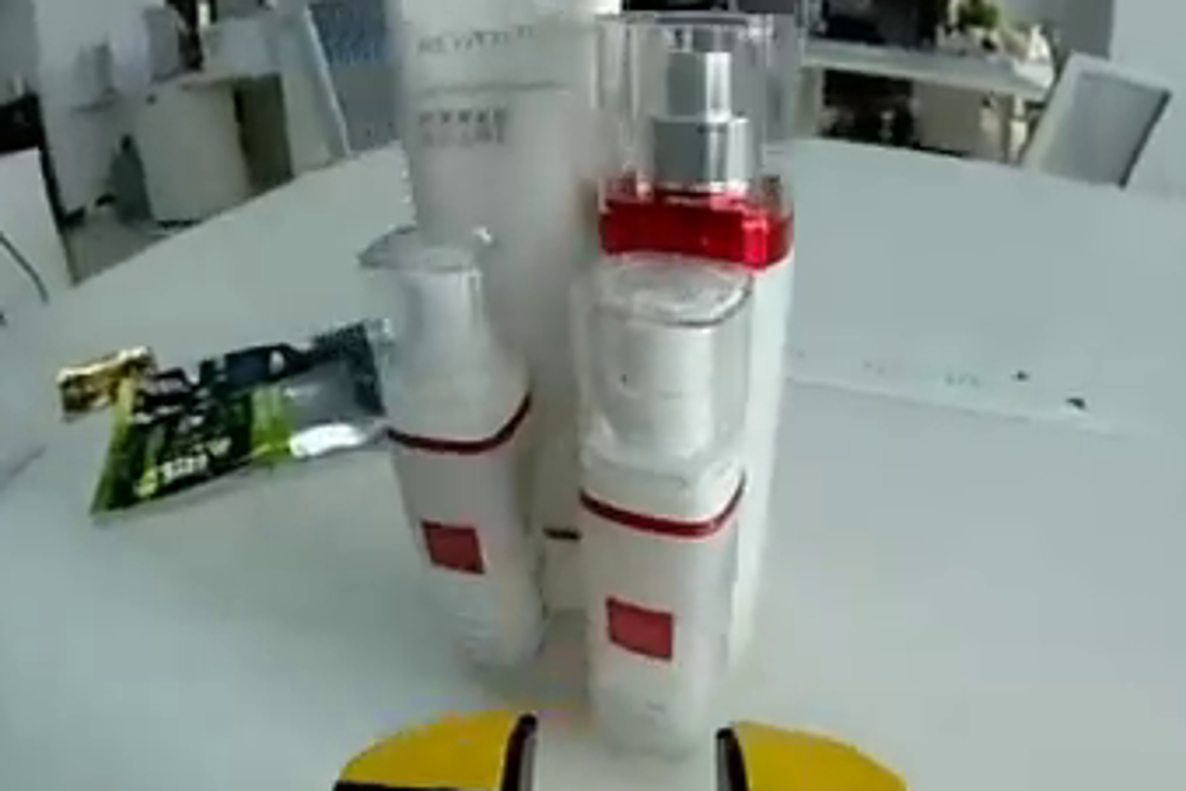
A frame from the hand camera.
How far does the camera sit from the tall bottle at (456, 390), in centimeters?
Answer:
15.1 centimeters.
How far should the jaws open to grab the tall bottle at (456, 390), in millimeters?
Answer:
It's about 32 millimeters across.
